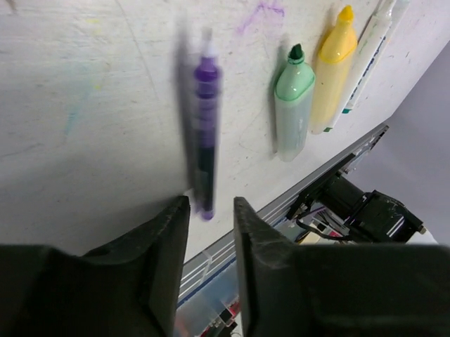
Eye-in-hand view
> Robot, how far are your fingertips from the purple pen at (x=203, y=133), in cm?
4.6 cm.
